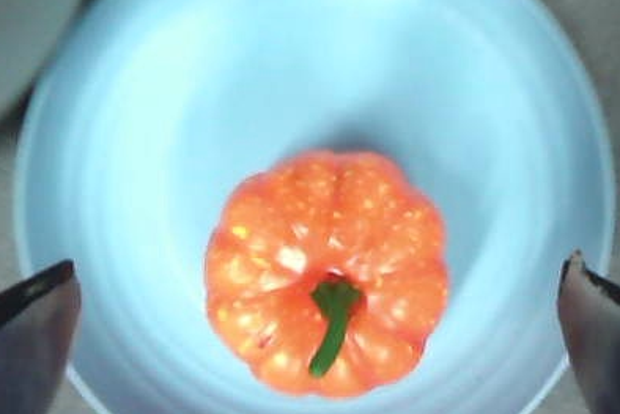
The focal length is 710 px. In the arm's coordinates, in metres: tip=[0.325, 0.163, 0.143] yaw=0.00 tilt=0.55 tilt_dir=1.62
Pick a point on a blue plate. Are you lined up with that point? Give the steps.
Blue plate: pixel (285, 27)
Going straight down, the gripper lands at: (325, 275)
Offset right in the image ≈ -0.016 m
Offset up in the image ≈ 0.091 m
Image right, in the arm's axes = (cos(yaw), sin(yaw)) = (cos(0.00), sin(0.00)) = (1.000, 0.000)
Image up, in the arm's axes = (-sin(yaw), cos(yaw)) = (0.000, 1.000)
Move = offset right * image right + offset up * image up = -0.016 * (1.000, 0.000) + 0.091 * (0.000, 1.000) = (-0.016, 0.091) m
New position = tip + move = (0.325, 0.163) + (-0.016, 0.091) = (0.309, 0.254) m
Length of the move = sqrt((-0.016)^2 + 0.091^2) = 0.092 m
Lined up (within 0.02 m)? 0.092 >= 0.02, so no
